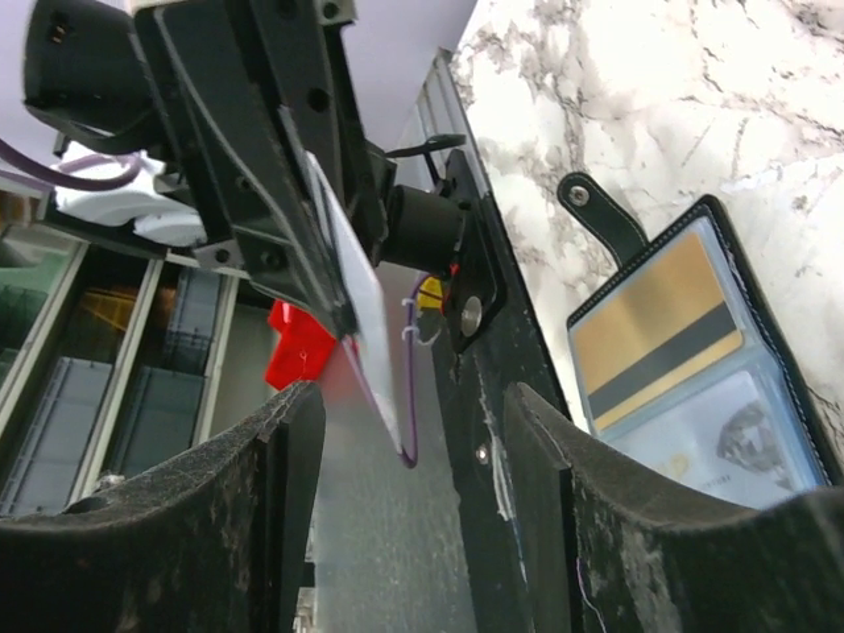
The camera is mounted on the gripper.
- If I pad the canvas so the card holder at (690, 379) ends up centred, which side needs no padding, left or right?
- left
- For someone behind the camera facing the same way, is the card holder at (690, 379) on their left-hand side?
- no
